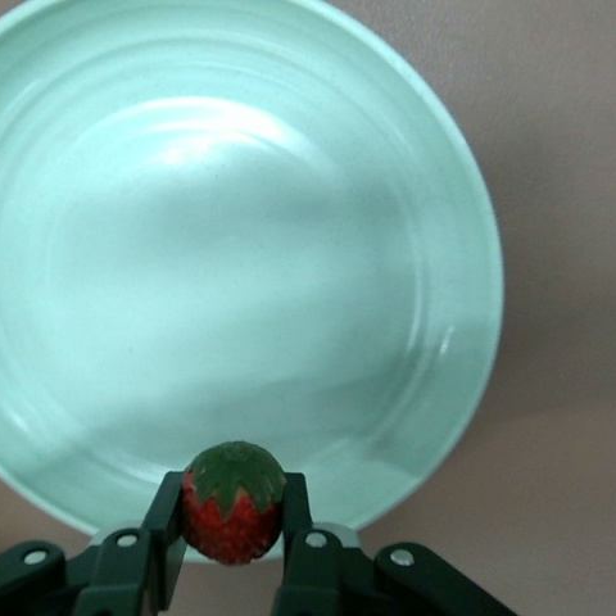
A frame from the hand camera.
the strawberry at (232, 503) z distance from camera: 13.5 centimetres
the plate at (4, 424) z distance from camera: 18.7 centimetres
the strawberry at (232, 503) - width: 2.7 centimetres
